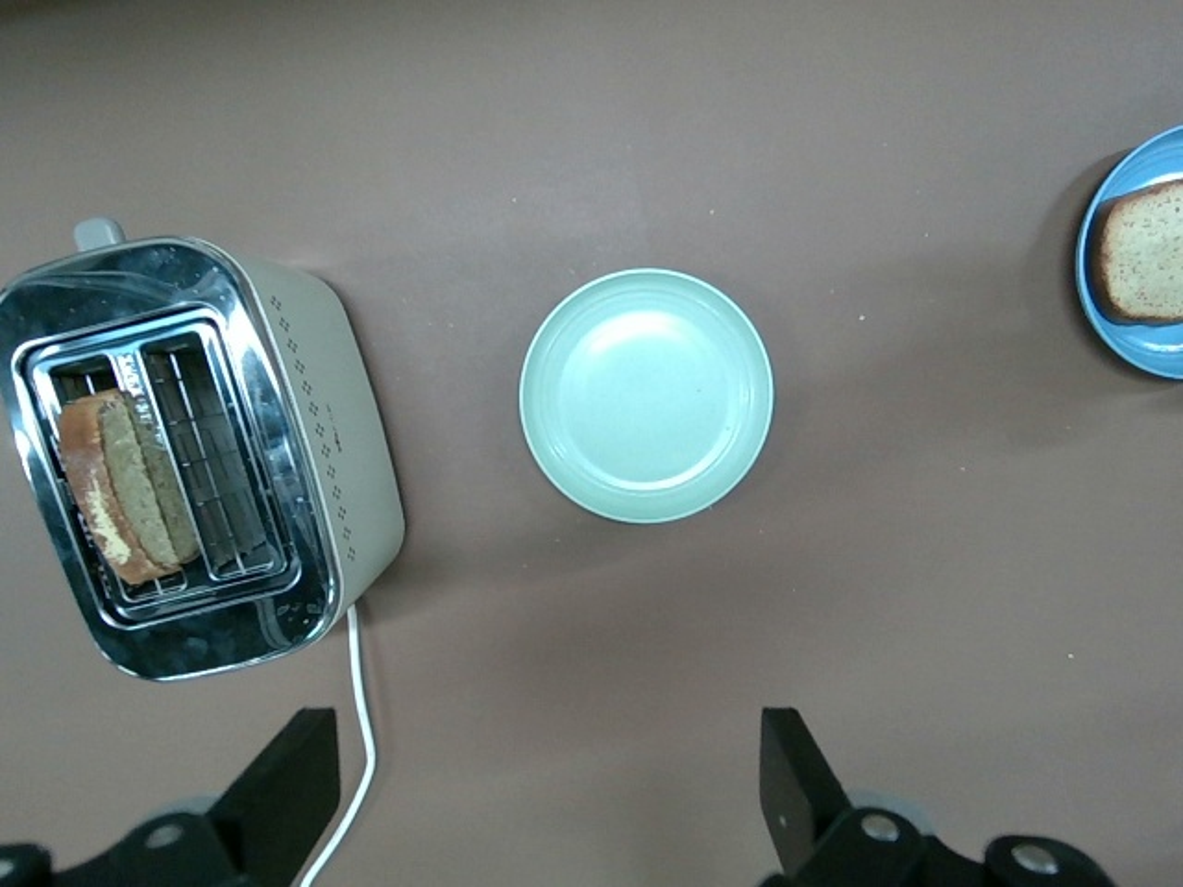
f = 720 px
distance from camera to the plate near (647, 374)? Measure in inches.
22.6
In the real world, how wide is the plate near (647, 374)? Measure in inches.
7.9
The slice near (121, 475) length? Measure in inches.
3.9
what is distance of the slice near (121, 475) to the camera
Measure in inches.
14.4
